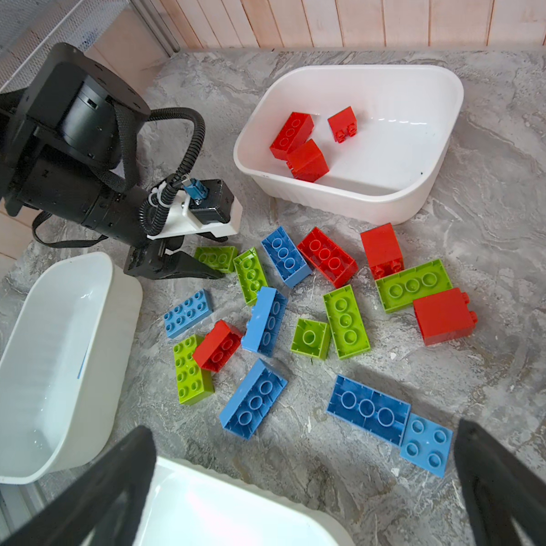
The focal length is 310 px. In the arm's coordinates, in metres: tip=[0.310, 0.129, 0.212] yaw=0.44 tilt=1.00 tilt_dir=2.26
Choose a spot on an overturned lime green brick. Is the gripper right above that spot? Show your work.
Overturned lime green brick: pixel (217, 258)
Spot straight below the gripper: (378, 440)
Gap right in the image ≈ -0.181 m
Gap up in the image ≈ 0.196 m
Image right, in the arm's axes = (cos(yaw), sin(yaw)) = (cos(0.44), sin(0.44)) = (0.905, 0.426)
Image up, in the arm's axes = (-sin(yaw), cos(yaw)) = (-0.426, 0.905)
Move = gap right · image right + gap up · image up = -0.181 · (0.905, 0.426) + 0.196 · (-0.426, 0.905) = (-0.247, 0.100) m
Target = tip + move = (0.310, 0.129) + (-0.247, 0.100) = (0.063, 0.229) m
Length of the move = √((-0.247)² + 0.100²) = 0.266 m
Lined up (within 0.02 m)? 0.266 ≥ 0.02, so no
